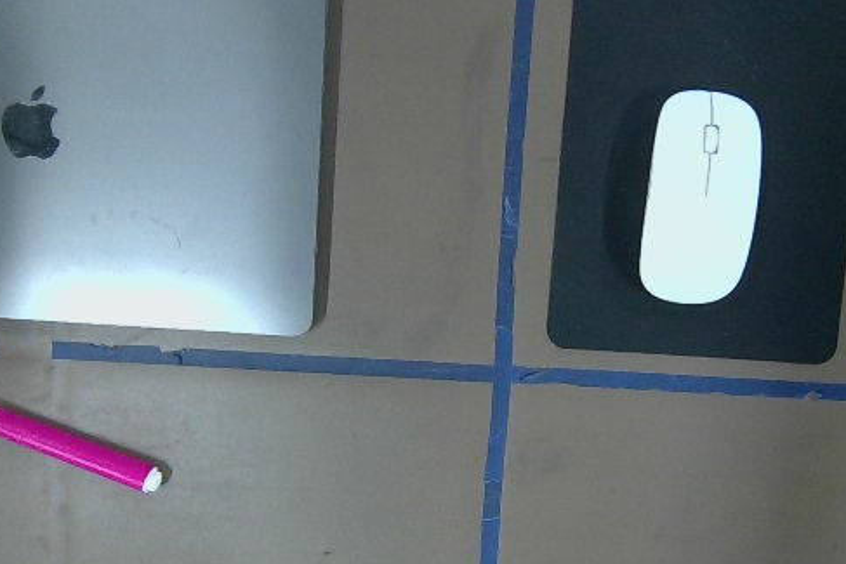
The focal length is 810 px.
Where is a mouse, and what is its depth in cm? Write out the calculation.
Location: (706, 163)
Endpoints: (689, 304), (716, 91)
Apparent size = √((716 - 689)² + (304 - 91)²) = 215 px
True size ≈ 11.3 cm
Depth = focal length × true size / apparent size = 810 × 11.3 / 215 = 42.6 cm
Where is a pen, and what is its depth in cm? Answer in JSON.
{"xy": [18, 427], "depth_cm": 44.4}
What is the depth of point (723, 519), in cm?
47.0
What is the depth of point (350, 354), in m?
0.45
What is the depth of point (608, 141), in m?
0.44
